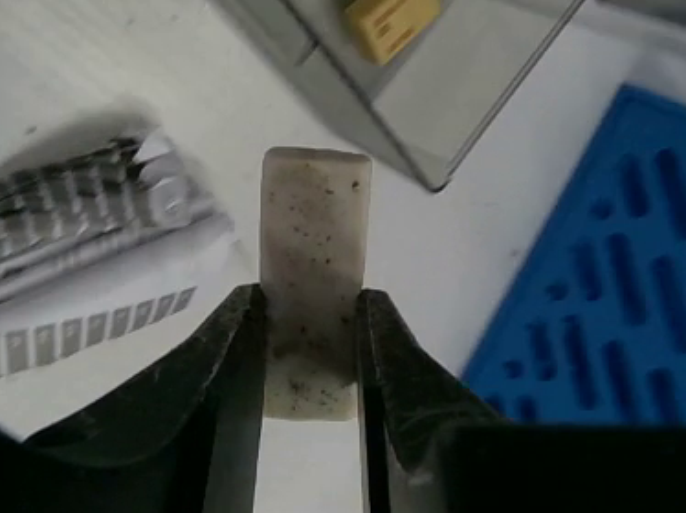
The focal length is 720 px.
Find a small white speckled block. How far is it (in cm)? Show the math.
Position in the image: (312, 248)
Edge pixels: (304, 417), (317, 150)
Size in the image = √((317 - 304)² + (417 - 150)²) = 267 px
True size ≈ 5.6 cm
Depth = focal length · true size / size in the image = 720 · 5.6 / 267 = 15.1 cm
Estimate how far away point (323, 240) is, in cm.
13.9
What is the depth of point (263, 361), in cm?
14.2
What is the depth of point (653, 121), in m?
0.402
